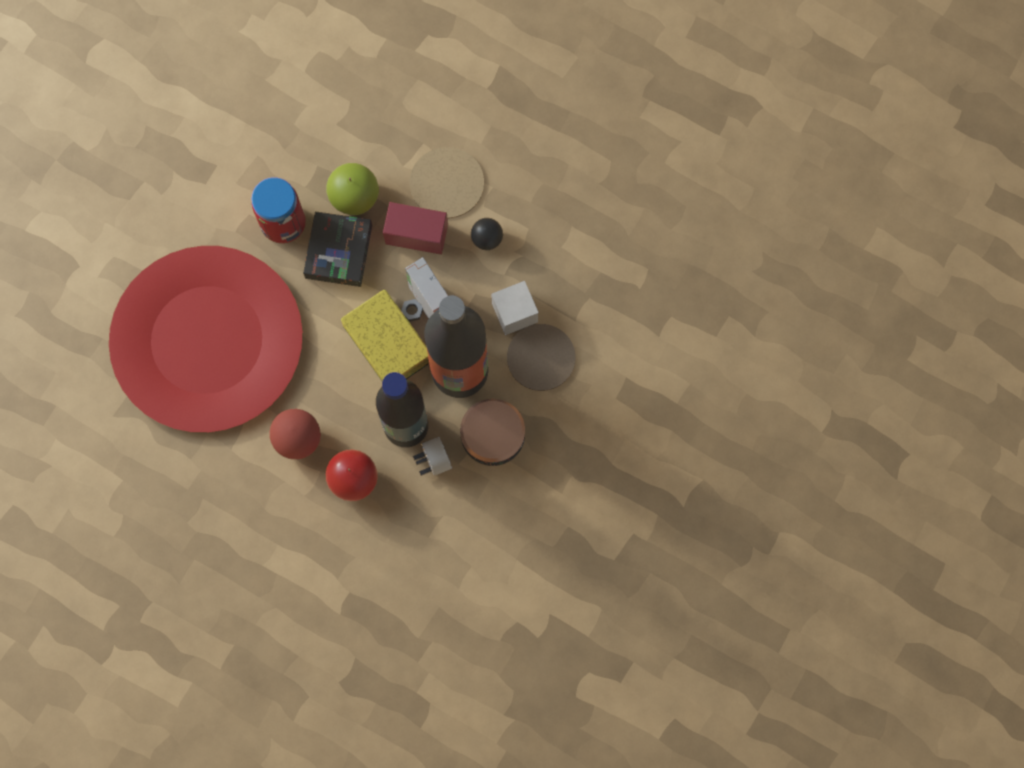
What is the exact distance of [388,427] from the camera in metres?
2.342

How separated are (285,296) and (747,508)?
67.6 centimetres

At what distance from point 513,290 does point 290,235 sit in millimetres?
311

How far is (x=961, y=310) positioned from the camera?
2.484 metres

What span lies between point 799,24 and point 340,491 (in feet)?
3.006

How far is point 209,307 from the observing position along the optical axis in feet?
8.158

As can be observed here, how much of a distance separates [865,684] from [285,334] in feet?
2.903

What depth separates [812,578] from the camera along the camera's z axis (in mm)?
2400

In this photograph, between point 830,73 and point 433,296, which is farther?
point 830,73

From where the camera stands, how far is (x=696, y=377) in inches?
97.02

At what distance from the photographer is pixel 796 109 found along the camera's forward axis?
255.4 cm

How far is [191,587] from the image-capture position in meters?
2.401

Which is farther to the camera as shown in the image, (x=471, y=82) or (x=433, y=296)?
(x=471, y=82)

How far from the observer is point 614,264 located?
8.210ft

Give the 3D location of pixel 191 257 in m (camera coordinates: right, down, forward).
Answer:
(-0.432, -0.171, 2.494)

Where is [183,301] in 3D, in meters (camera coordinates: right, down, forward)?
(-0.442, -0.111, 2.489)
